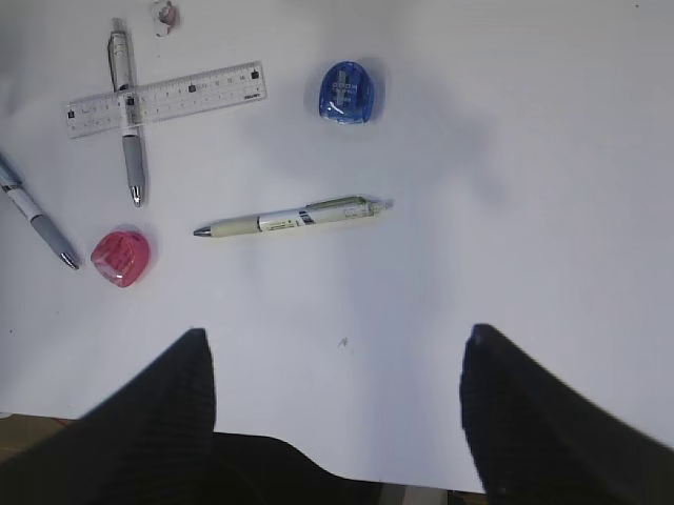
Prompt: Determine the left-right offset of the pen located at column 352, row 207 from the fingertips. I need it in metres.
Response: 0.017 metres right

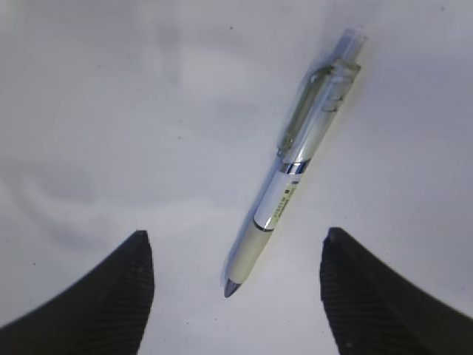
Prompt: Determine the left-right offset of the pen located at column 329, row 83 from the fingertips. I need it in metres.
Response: 0.038 metres right

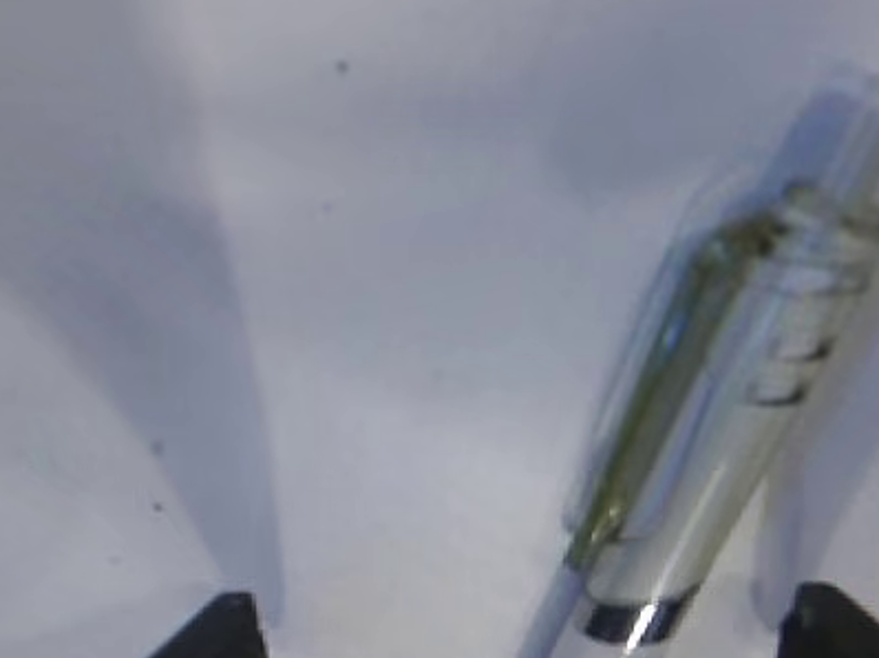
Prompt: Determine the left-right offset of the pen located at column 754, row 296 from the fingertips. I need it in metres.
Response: 0.022 metres right

